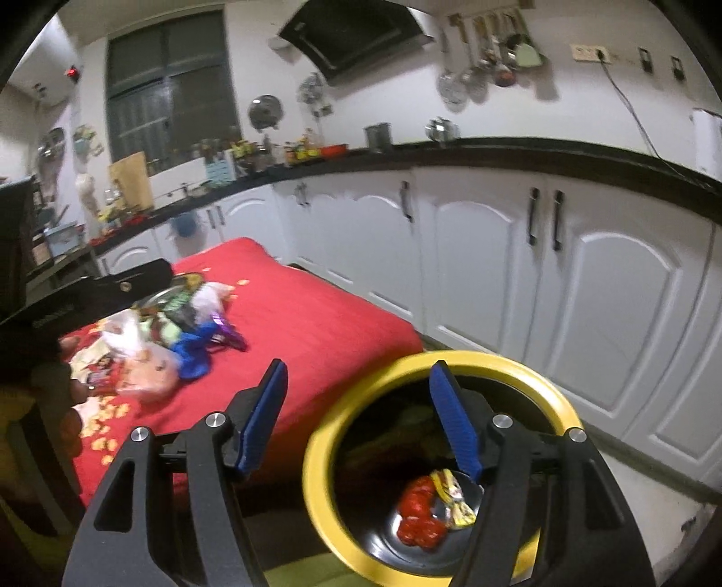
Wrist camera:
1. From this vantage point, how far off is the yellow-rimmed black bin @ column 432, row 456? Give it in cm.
In this image, the depth of the yellow-rimmed black bin @ column 432, row 456 is roughly 37.4 centimeters.
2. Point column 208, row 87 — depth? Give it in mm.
In camera coordinates, point column 208, row 87 has a depth of 1563 millimeters.
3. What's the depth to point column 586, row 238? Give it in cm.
The camera sees point column 586, row 238 at a depth of 40.0 centimeters.
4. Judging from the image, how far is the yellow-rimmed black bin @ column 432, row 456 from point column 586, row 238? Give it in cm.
Going straight from the yellow-rimmed black bin @ column 432, row 456 to point column 586, row 238 covers 49.5 centimeters.
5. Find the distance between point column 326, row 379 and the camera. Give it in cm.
The distance between the lens and point column 326, row 379 is 26.4 centimeters.
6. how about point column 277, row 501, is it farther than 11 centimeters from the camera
Yes
